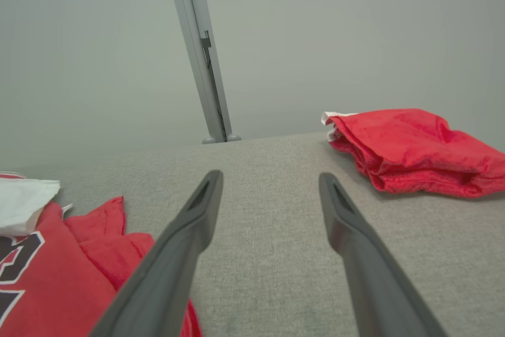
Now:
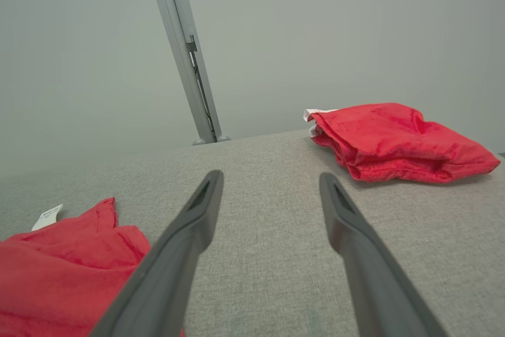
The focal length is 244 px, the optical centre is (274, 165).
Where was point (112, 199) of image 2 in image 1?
[121, 198]
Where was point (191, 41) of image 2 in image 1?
[206, 36]
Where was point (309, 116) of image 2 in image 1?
[328, 119]
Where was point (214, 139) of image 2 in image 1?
[224, 137]
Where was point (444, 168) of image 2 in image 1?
[473, 182]
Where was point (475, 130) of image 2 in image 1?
[493, 139]
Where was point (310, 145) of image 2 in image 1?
[327, 149]
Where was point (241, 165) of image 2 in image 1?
[255, 168]
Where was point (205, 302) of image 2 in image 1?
[216, 317]
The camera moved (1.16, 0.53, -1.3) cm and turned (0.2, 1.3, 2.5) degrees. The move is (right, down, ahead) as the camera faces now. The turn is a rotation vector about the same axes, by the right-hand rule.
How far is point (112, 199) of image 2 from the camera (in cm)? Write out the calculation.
Same point in image 1: (121, 198)
Lens distortion: small
Corrected for the turn = (121, 198) rotated by (-0.2, -1.3, -2.5) degrees = (115, 206)
Disparity in y = 206 - 199 = 7 px, too small to triangulate
Depth by eye ≈ 26.2 cm
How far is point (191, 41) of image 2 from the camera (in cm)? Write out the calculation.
Same point in image 1: (206, 36)
Lens distortion: small
Corrected for the turn = (206, 36) rotated by (-0.2, -1.3, -2.5) degrees = (195, 39)
Disparity in x = 195 - 191 = 4 px, too small to triangulate
Depth by eye ≈ 55.8 cm
